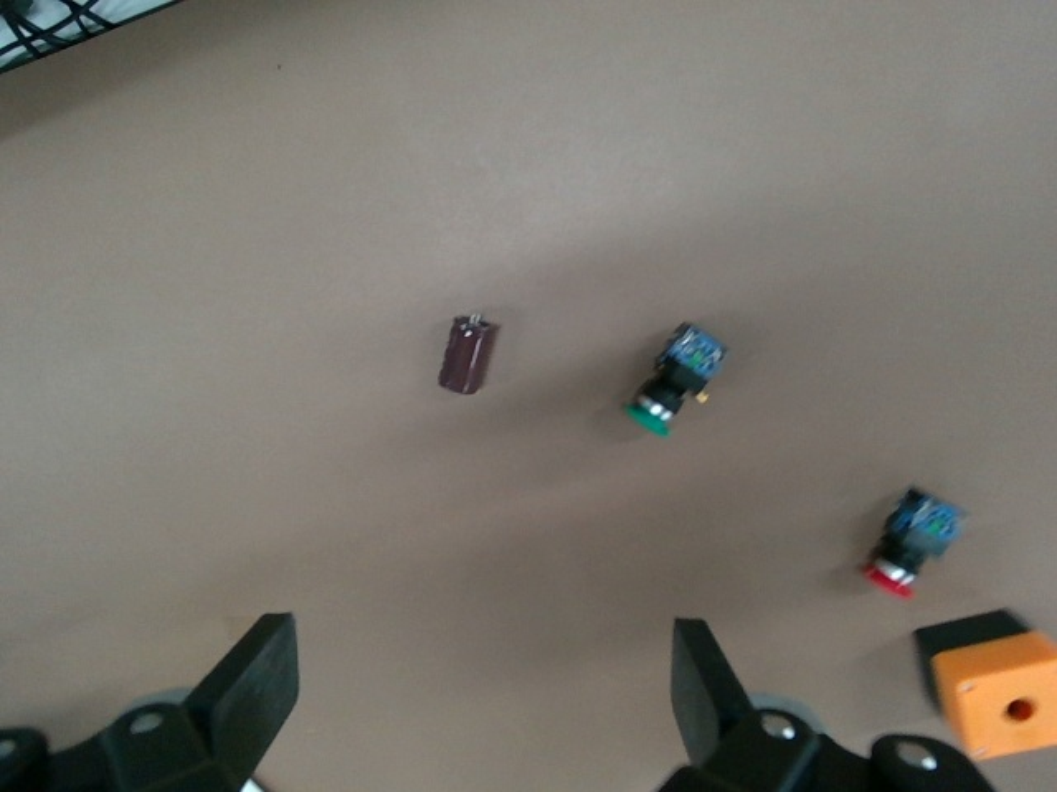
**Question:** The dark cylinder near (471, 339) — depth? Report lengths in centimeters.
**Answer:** 44.9

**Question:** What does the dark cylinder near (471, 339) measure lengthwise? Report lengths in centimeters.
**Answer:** 5.5

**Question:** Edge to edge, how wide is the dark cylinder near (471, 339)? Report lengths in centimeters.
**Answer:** 3.3

